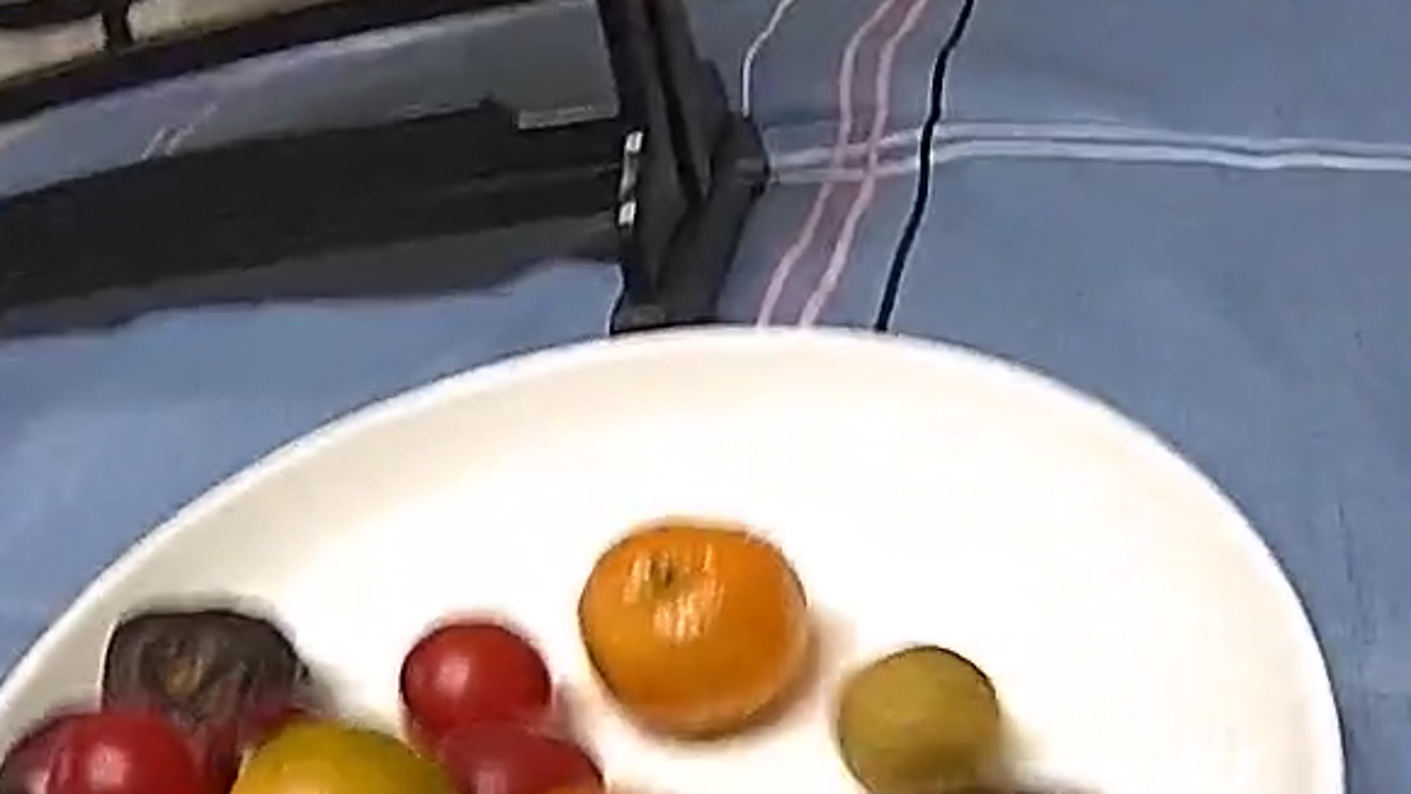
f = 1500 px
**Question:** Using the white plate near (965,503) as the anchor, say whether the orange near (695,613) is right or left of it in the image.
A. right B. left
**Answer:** B

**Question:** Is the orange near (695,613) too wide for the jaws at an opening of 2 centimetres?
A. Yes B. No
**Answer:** A

